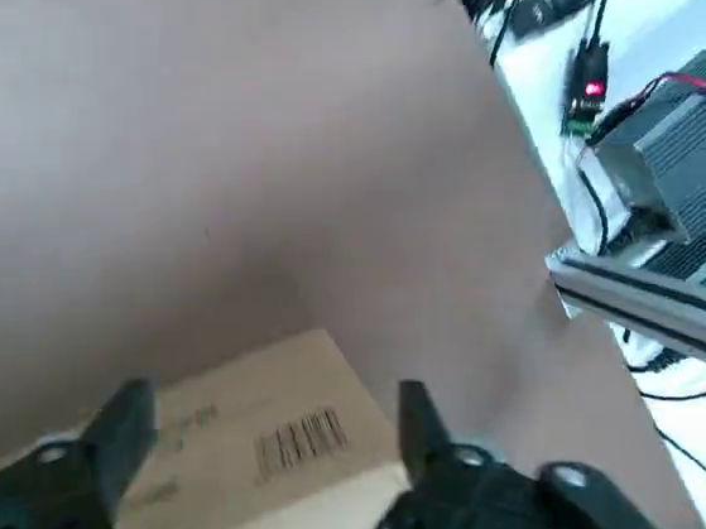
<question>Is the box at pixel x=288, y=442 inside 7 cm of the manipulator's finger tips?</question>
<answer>no</answer>
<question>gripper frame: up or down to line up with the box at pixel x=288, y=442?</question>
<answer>down</answer>
